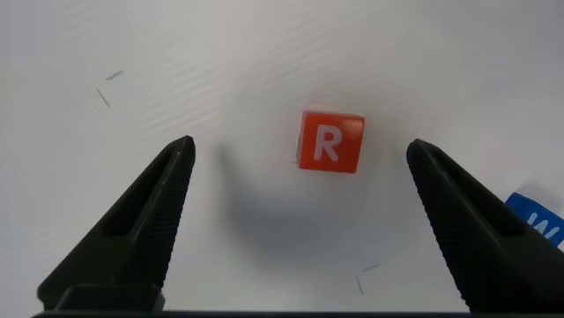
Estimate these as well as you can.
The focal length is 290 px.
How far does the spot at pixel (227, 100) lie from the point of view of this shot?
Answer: Estimated at 6.0 in.
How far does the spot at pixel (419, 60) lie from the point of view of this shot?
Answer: Estimated at 5.8 in.
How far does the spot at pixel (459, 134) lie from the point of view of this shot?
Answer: Estimated at 6.2 in.
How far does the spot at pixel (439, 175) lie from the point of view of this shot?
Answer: Estimated at 3.9 in.
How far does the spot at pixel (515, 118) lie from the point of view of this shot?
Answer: Estimated at 6.2 in.
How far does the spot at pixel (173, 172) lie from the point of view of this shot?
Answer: Estimated at 3.9 in.
